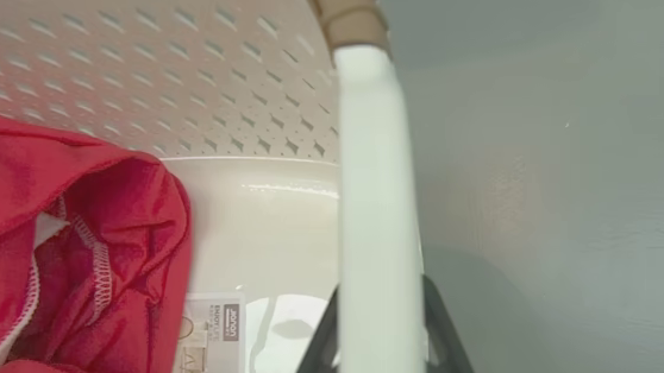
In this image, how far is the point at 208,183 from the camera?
0.795ft

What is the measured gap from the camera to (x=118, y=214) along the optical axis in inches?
8.97

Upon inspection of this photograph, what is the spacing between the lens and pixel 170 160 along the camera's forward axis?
0.243 m

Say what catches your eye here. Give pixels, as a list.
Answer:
- small paper label (208, 364)

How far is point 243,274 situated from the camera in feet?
0.760

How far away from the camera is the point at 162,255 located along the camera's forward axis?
9.12 inches
